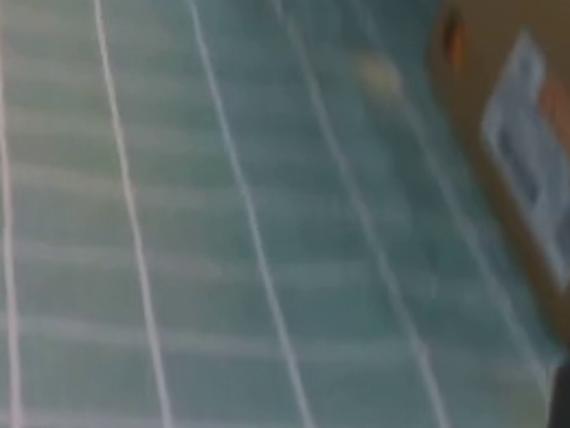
Please give distance of the spot at (264, 82) from the spot at (180, 378). Give it in centimetres.
20 centimetres.
What's the depth of the spot at (264, 82) in this frame? Give it in centimetres.
59 centimetres.
How much distance separates the camera from the spot at (119, 150)? Give it in centimetres.
52 centimetres.
Guess how far the spot at (549, 29) is from the lens. Give it in centimetres.
52 centimetres.
Estimate the distance between the camera and the spot at (345, 240). Give it in centimetres.
51 centimetres.
How far would I have to move to get from the spot at (549, 29) to the spot at (437, 273) in a straight line? Give it in centimetres.
10 centimetres.
